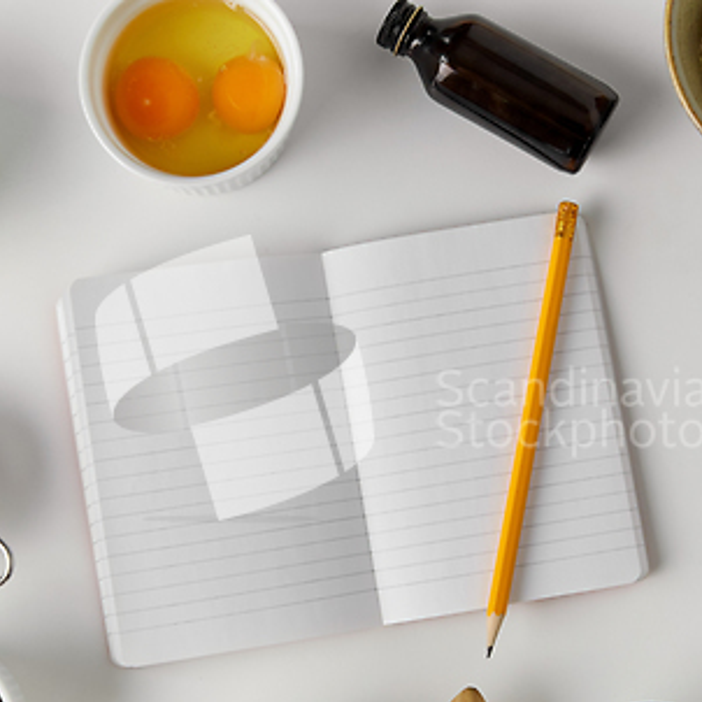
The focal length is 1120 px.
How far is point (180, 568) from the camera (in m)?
0.454
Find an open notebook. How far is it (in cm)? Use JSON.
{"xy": [338, 438], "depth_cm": 45.9}
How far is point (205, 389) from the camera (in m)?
0.458
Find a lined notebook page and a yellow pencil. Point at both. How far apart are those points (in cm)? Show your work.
Lined notebook page: pixel (184, 531), depth ~ 45.5 cm
Yellow pencil: pixel (528, 421), depth ~ 45.8 cm
Gap in the image plane ~ 14.7 cm
Depth gap = 45.8 - 45.5 = 0.3 cm
Straight-line distance = sqrt(gap in the image plane**2 + depth gap**2) = sqrt(14.7**2 + 0.3**2) = 14.7 cm
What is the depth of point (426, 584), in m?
0.456
